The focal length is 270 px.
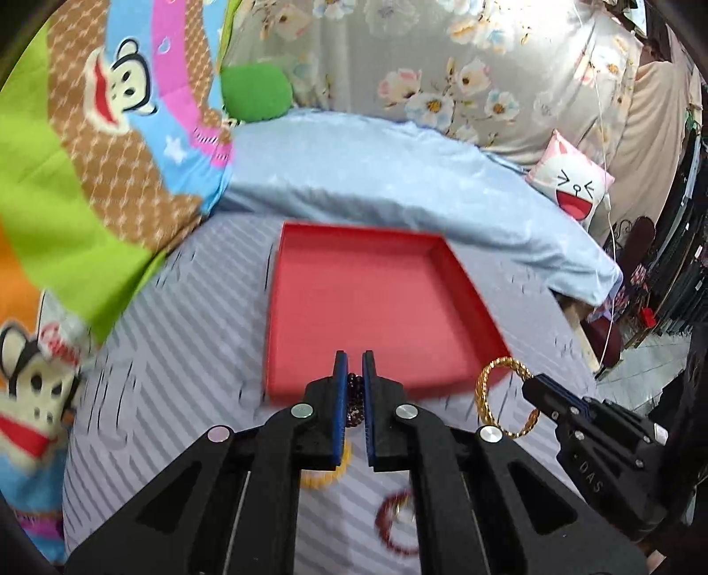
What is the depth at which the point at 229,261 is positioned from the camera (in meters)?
0.352

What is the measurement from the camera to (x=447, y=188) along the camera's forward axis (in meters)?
0.617

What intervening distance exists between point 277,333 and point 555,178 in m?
1.237

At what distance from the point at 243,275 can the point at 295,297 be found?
0.264 feet

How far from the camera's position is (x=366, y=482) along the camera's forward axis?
7.44 inches

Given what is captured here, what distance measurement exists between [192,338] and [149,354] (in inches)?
2.18

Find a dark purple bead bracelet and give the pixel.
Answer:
[353,404]

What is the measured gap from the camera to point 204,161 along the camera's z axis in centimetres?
44.9

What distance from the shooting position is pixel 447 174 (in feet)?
2.348

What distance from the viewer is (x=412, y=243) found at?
410 millimetres

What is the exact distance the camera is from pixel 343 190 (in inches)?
19.21

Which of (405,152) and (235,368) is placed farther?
(405,152)

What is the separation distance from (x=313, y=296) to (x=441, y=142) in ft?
3.280

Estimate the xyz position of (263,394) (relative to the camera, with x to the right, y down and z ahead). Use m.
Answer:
(-0.085, 0.101, 0.233)

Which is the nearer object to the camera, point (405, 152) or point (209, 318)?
point (209, 318)

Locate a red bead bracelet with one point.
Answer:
[396, 527]

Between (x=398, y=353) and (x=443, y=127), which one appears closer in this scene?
(x=398, y=353)

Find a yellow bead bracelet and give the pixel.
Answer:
[330,476]

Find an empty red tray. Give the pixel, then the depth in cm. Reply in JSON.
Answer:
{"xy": [310, 350], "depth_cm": 27.6}

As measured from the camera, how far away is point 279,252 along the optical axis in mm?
305

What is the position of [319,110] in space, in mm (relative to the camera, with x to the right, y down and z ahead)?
(-152, -779, 1009)
